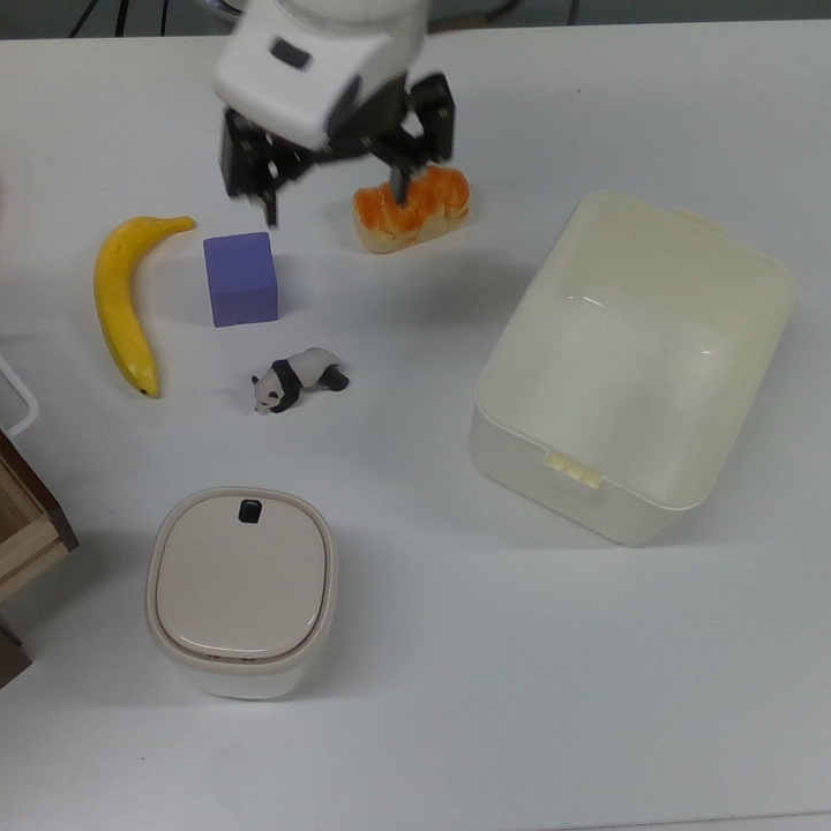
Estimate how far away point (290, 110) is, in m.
0.512
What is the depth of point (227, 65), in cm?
51.8
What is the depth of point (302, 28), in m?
0.515
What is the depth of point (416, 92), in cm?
63.8
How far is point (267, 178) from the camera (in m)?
0.661
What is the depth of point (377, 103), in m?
0.579
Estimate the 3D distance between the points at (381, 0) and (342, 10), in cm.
2.0
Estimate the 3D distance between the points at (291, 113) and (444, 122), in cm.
16.7
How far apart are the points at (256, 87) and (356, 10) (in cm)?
6.1
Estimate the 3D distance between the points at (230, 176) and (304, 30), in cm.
15.0
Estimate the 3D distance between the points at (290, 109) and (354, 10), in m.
0.056
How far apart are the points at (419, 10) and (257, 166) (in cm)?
18.0
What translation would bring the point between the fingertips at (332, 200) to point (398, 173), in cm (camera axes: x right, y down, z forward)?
4.5, -1.3, -2.3
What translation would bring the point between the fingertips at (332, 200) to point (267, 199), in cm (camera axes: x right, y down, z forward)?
-4.3, 0.7, -3.8
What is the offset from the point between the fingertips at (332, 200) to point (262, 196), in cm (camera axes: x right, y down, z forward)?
-4.6, 0.5, -3.6
